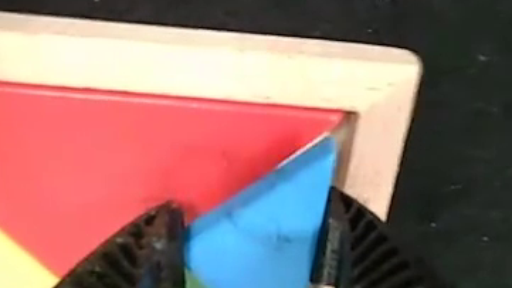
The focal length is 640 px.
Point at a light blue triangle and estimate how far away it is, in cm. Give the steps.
Pixel: (253, 248)
Edge pixels: (191, 224), (316, 252)
Size in pixels = √((316 − 191)² + (252 − 224)²) = 128 px
True size ≈ 2.4 cm
Depth = focal length × true size / size in pixels = 640 × 2.4 / 128 = 12.0 cm
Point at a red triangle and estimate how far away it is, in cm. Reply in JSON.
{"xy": [60, 165], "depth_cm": 13.1}
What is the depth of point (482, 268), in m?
0.154
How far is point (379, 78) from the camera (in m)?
0.125
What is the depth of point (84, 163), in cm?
13.1
